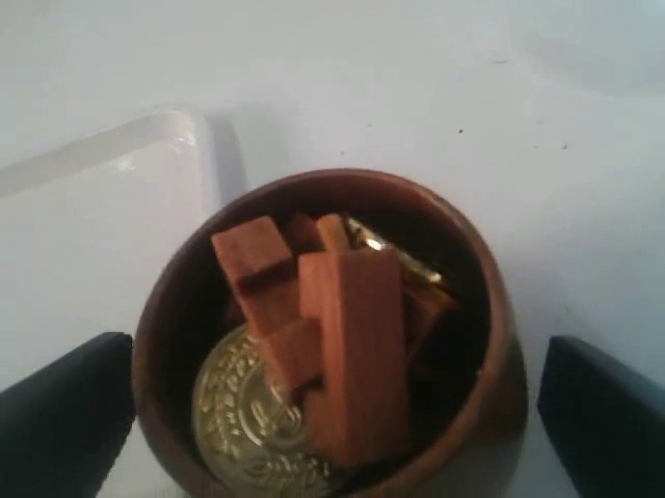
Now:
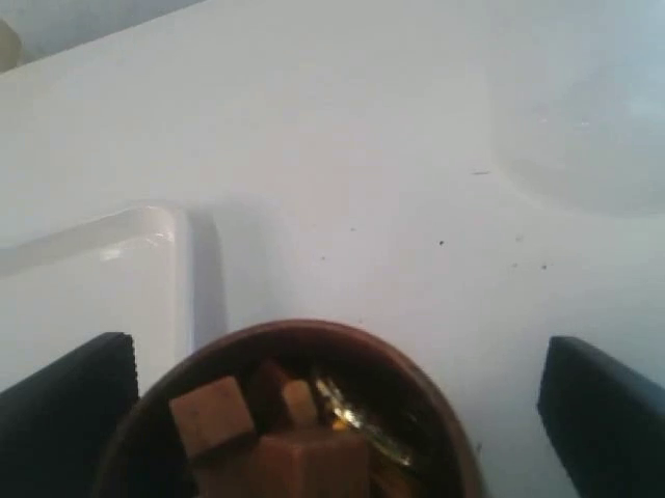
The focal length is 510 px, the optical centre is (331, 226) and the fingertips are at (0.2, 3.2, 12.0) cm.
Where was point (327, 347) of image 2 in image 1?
[356, 193]
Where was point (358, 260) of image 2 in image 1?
[378, 153]
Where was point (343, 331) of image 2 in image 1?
[371, 177]
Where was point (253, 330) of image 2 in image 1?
[283, 181]
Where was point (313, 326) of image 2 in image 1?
[341, 174]
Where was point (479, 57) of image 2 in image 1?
out of view
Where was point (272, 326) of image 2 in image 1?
[302, 177]
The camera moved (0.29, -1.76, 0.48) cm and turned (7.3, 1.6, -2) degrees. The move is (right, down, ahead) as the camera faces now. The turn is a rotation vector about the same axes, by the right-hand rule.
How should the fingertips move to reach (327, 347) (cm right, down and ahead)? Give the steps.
In image 1: (356, 193)
Lens distortion: small
With the camera's turn undone = (356, 193) rotated by (-7.3, -1.6, 2) degrees = (342, 259)
Disparity in y = 259 - 347 = -88 px
Pixels from centre = 259 - 226 = 33 px
Depth = (focal length * move down - pixels from centre * move ahead) / disparity = (510 * (-1.76) - 33 * 0.48) / (-88) = (-897.6 - 15.84) / (-88) = -913.44 / (-88) = 10.4 cm
Right of the camera = (x - centre x) * depth / focal length = (327 - 331) * 10.4 / 510 = -0.1 cm
Down from the camera = (y - centre y) * depth / focal length = (347 - 226) * 10.4 / 510 = 2.5 cm
From the fingertips = (right, down, depth) - fingertips = (-0.1, 2.5, 10.4) - (0.2, 3.2, 12.0) = (-0.3, -0.7, -1.6) cm
Would closing now pinch that exact spot? maybe
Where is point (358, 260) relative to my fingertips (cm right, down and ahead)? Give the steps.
In image 1: (378, 153)
Lens distortion: small
With the camera's turn undone = (378, 153) rotated by (-7.3, -1.6, 2) degrees = (365, 220)
Disparity in y = 220 - 260 = -40 px
Pixels from centre = 220 - 226 = -6 px
Depth = (focal length * move down - pixels from centre * move ahead) / disparity = (510 * (-1.76) - (-6) * 0.48) / (-40) = (-897.6 - (-2.88)) / (-40) = -894.72 / (-40) = 22.4 cm
Right of the camera = (x - centre x) * depth / focal length = (358 - 331) * 22.4 / 510 = 1.2 cm
Down from the camera = (y - centre y) * depth / focal length = (260 - 226) * 22.4 / 510 = 1.5 cm
From the fingertips = (right, down, depth) - fingertips = (1.2, 1.5, 22.4) - (0.2, 3.2, 12.0) = (1.0, -1.7, 10.4) cm
Would closing now pinch that exact spot? no
